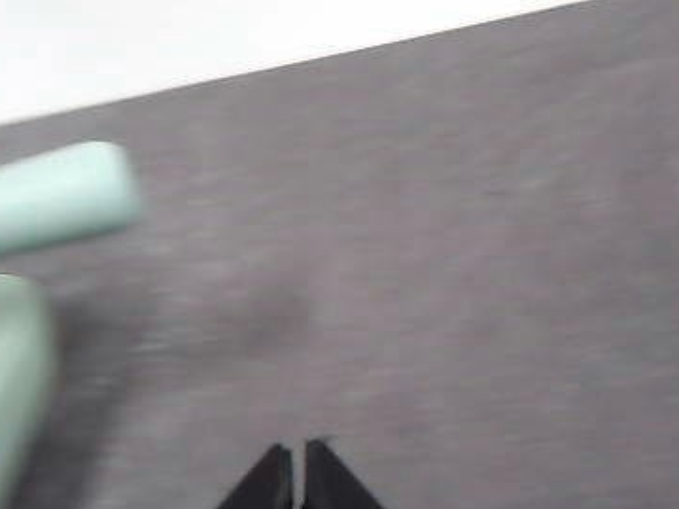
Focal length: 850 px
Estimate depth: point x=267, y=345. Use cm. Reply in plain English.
From the viewpoint of this photo, point x=267, y=345 is 37.8 cm away.
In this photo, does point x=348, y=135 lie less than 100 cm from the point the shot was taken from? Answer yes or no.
yes
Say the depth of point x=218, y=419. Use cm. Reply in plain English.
Seen from the camera, point x=218, y=419 lies at a depth of 34.1 cm.
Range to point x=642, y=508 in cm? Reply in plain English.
From the lens, point x=642, y=508 is about 26.5 cm away.
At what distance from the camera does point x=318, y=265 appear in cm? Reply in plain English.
Looking through the camera, point x=318, y=265 is about 42.8 cm away.
